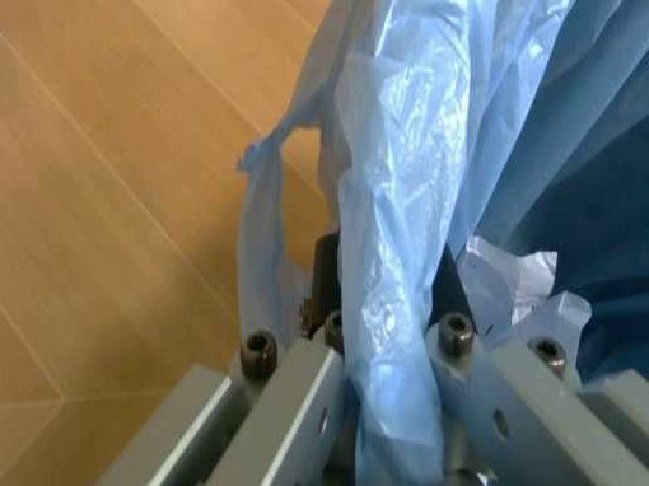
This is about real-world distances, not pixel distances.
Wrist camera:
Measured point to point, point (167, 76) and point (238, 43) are 10 cm apart.
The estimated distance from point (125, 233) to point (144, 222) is 2 cm.
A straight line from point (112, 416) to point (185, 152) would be 21 cm long.
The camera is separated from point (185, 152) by 46 cm.
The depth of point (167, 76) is 50 cm.
